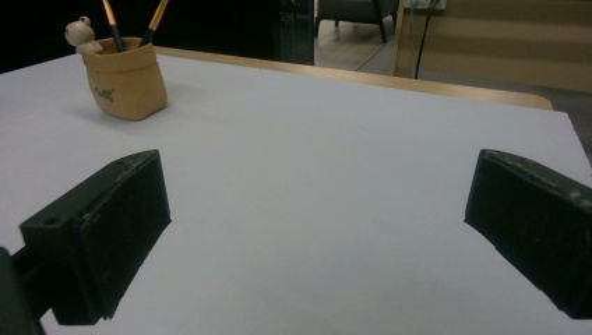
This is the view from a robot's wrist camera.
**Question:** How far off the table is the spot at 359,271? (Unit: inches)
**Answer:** 0.0

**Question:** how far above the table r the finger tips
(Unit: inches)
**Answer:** 3.4

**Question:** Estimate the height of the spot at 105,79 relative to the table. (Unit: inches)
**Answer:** 2.0

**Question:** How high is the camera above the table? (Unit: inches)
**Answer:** 6.2

